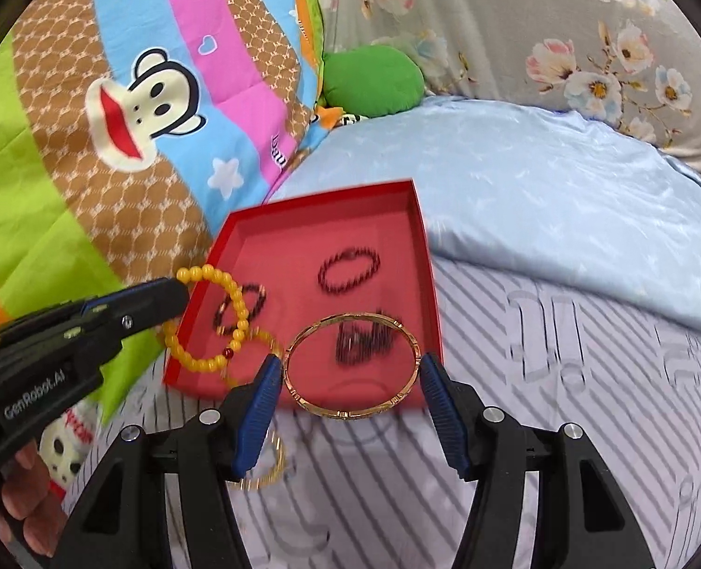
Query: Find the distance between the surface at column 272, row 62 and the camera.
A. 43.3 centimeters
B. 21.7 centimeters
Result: A
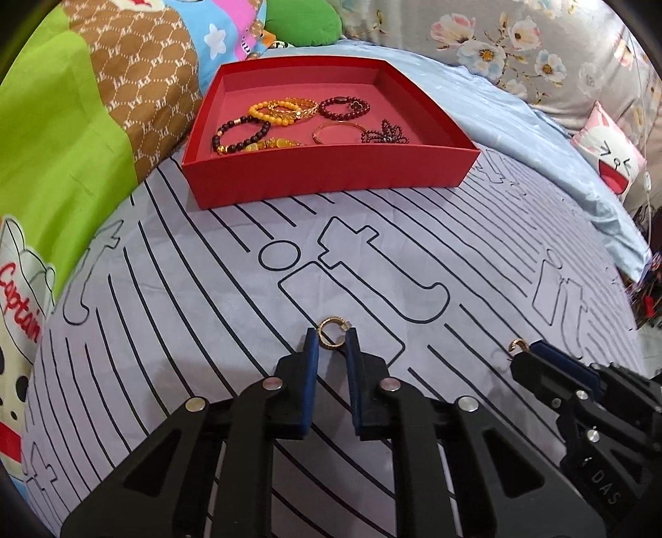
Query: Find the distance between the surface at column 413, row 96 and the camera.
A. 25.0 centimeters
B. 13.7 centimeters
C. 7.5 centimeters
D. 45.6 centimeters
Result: A
